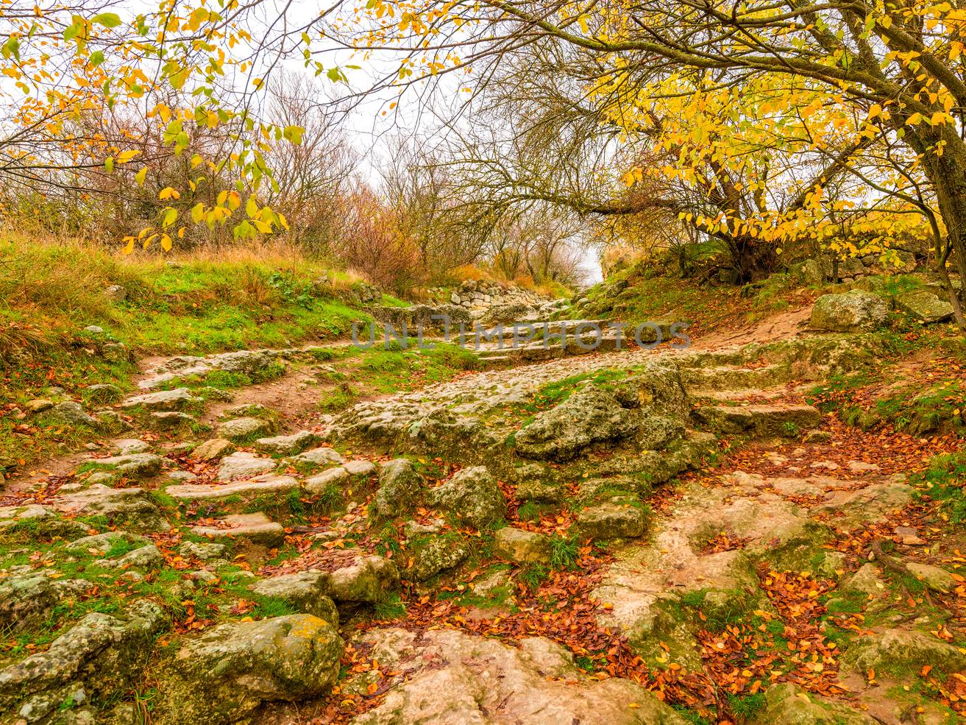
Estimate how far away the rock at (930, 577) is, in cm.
346.1
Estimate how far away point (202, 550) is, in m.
3.570
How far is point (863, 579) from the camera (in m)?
3.572
